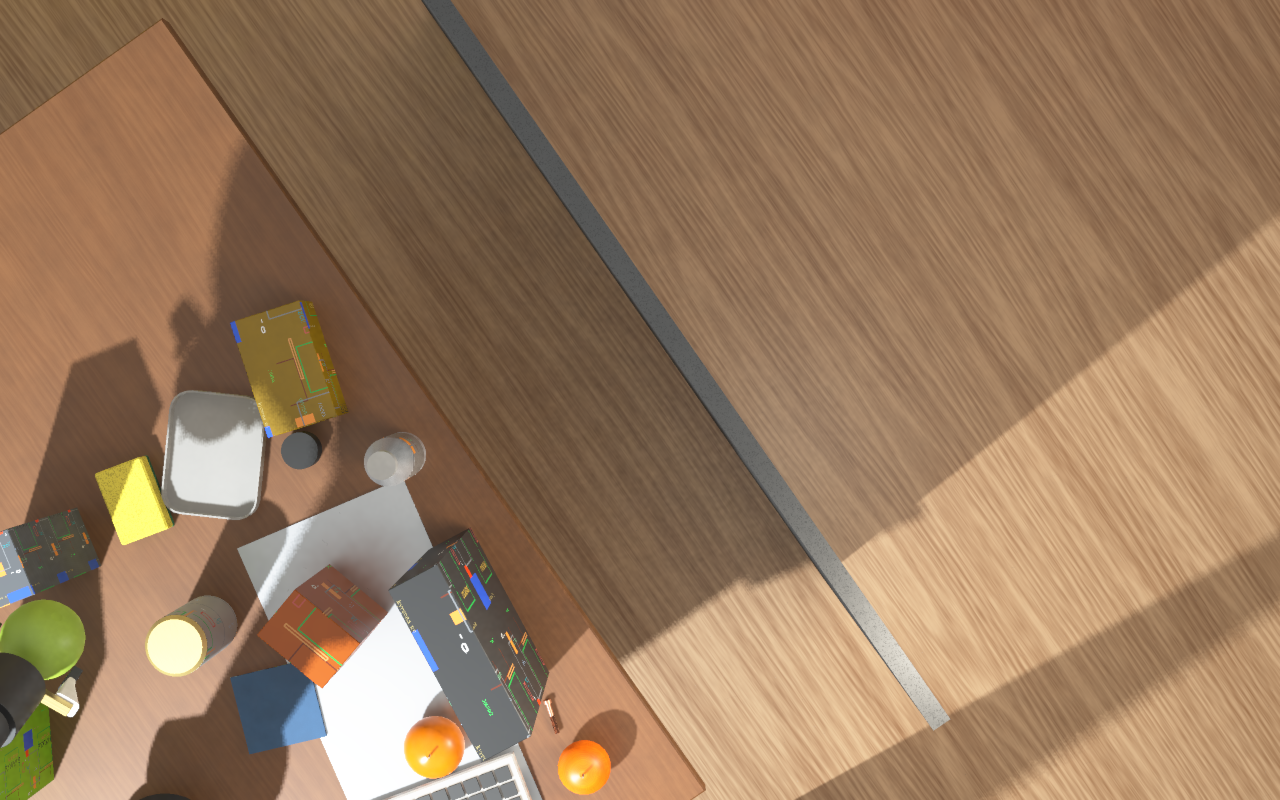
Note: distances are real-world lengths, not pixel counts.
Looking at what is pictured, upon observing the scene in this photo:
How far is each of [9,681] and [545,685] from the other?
543 millimetres

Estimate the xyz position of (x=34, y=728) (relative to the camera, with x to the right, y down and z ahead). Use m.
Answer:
(-0.675, 0.366, 1.619)

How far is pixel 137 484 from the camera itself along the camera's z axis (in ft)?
5.317

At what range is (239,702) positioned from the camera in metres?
1.651

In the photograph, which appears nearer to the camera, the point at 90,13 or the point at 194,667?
the point at 194,667

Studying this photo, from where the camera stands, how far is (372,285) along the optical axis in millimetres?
2295

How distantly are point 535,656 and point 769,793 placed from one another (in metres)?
0.852

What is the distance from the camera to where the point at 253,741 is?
165.3 centimetres

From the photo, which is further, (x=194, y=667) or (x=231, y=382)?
(x=231, y=382)

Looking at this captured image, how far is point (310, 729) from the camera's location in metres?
1.653

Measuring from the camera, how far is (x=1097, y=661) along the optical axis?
7.601 feet

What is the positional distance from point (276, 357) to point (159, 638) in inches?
12.65

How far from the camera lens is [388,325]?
229.7cm

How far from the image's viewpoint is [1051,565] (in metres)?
2.310

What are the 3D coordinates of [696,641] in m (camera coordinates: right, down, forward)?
(0.090, 0.386, 2.318)

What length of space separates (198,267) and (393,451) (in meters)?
0.331

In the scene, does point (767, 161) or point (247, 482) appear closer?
point (247, 482)
